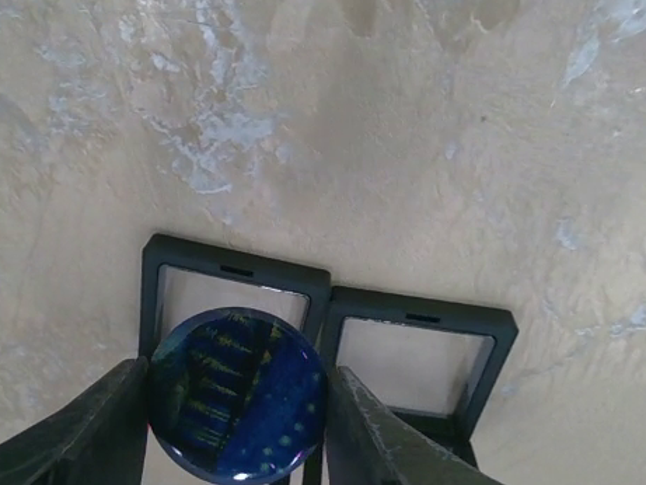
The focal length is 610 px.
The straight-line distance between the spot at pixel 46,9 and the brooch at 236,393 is 13 cm.
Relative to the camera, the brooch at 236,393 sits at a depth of 13 cm.
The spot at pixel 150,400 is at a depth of 13 cm.
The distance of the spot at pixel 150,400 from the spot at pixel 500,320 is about 14 cm.
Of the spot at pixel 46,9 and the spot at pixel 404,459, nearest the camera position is the spot at pixel 404,459.
